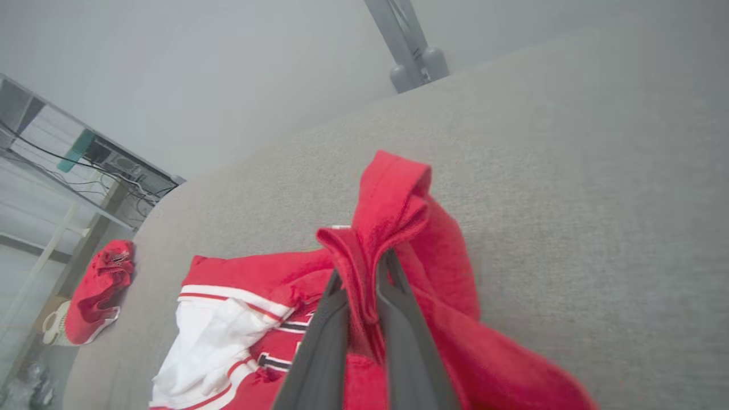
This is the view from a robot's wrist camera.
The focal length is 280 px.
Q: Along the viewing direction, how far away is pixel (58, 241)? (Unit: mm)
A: Depth: 1837 millimetres.
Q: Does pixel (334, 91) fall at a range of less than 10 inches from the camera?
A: no
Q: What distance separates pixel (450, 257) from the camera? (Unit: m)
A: It's about 0.151 metres away.
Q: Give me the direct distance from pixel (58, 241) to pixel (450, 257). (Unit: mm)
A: It comes to 2728 millimetres.
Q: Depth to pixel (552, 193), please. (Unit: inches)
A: It's 6.7 inches away.
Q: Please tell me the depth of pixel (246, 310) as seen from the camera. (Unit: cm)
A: About 22.1 centimetres from the camera.
